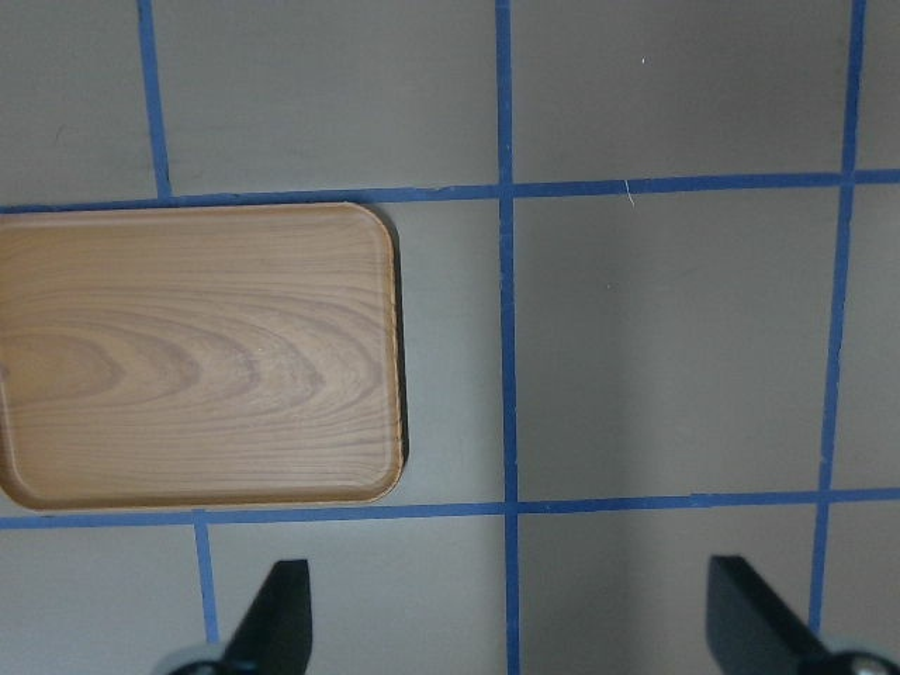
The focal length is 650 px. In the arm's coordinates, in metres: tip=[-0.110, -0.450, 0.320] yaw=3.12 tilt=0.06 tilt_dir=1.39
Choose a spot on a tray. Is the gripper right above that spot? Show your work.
Tray: at (198, 357)
Spot straight below the gripper: (475, 343)
Error right in the image ~ -0.204 m
Error up in the image ~ -0.009 m
Image right, in the arm's axes = (cos(yaw), sin(yaw)) = (cos(3.12), sin(3.12)) = (-1.000, 0.022)
Image up, in the arm's axes = (-sin(yaw), cos(yaw)) = (-0.022, -1.000)
Move = error right * image right + error up * image up = -0.204 * (-1.000, 0.022) + (-0.009) * (-0.022, -1.000) = (0.204, 0.005) m
Goal = tip + move = (-0.110, -0.450) + (0.204, 0.005) = (0.094, -0.445) m
Distance to move = sqrt(0.204**2 + 0.005**2) = 0.204 m
Lined up (within 0.02 m)? 0.204 >= 0.02, so no
